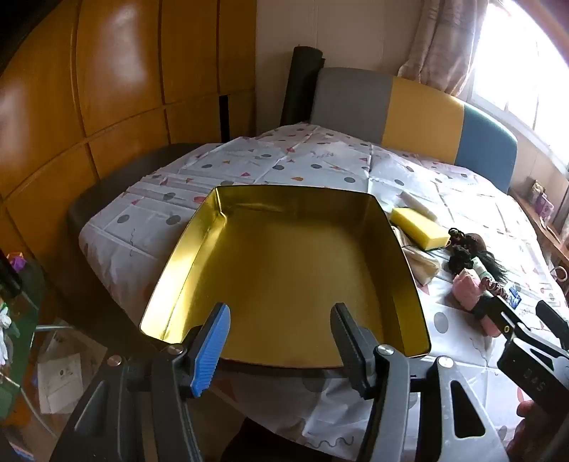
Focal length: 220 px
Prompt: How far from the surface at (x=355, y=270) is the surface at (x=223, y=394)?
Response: 23.0 centimetres

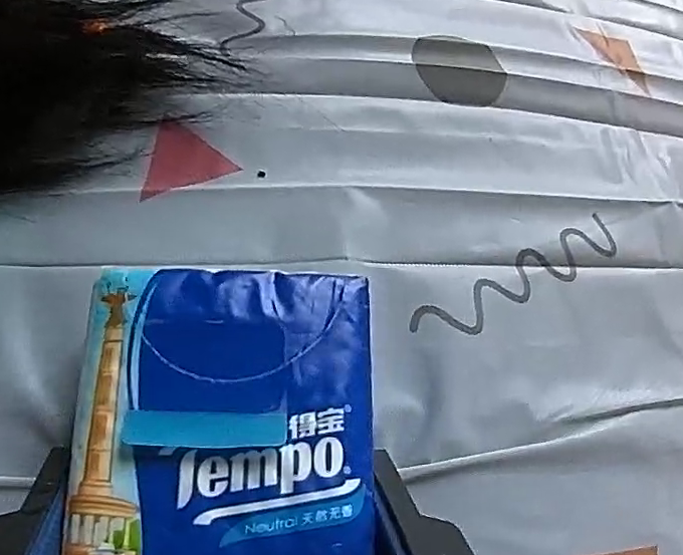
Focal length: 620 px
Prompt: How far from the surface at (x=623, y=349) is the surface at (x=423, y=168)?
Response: 7.2 centimetres

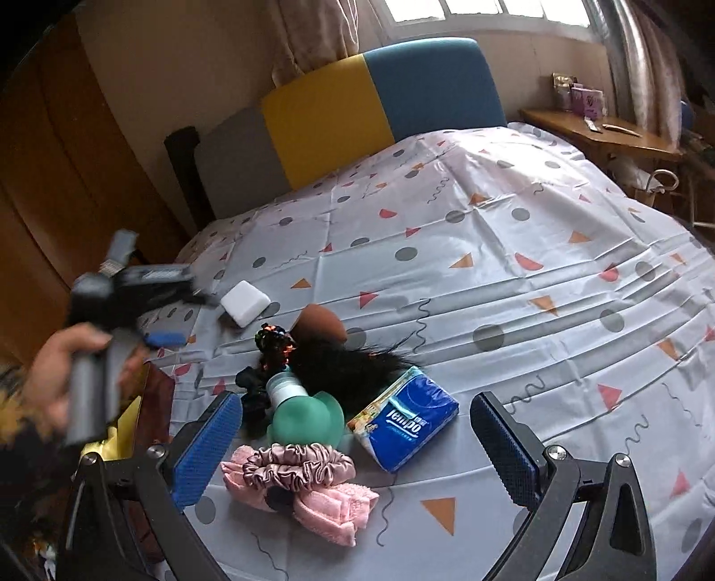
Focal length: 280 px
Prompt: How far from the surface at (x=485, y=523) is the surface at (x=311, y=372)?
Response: 19.4 centimetres

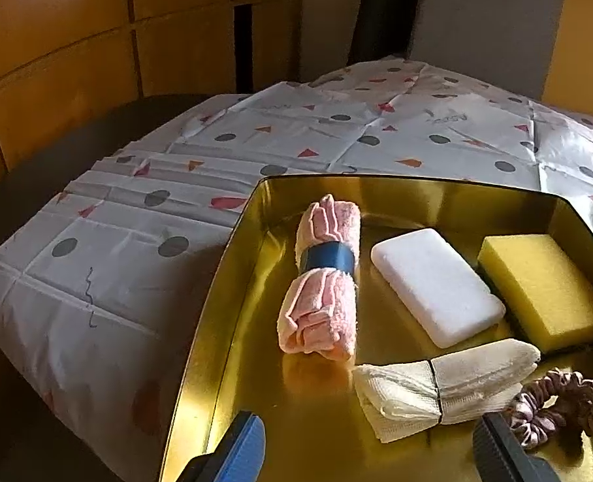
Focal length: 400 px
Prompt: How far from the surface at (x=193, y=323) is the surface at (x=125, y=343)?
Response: 5.5 centimetres

